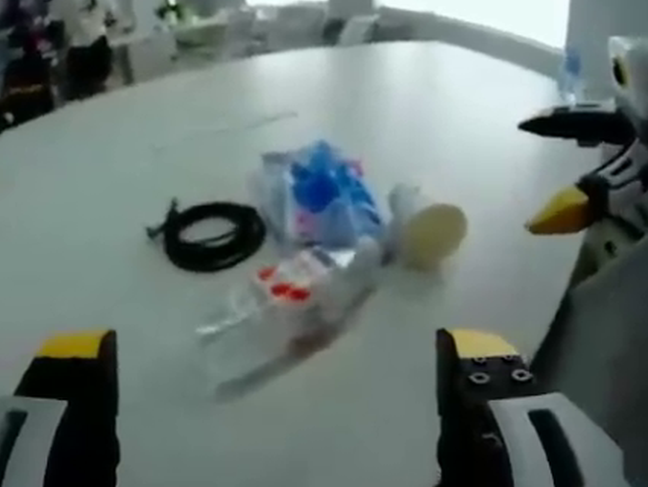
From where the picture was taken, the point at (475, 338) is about 10.3 cm away.
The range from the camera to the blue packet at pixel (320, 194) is 33.7 cm.
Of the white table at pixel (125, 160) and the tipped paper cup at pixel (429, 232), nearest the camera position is the tipped paper cup.
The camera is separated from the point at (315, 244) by 31.2 cm.
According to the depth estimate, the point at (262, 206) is 38.3 cm from the camera.
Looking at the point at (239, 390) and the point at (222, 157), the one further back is the point at (222, 157).
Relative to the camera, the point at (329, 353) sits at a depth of 25.4 cm.
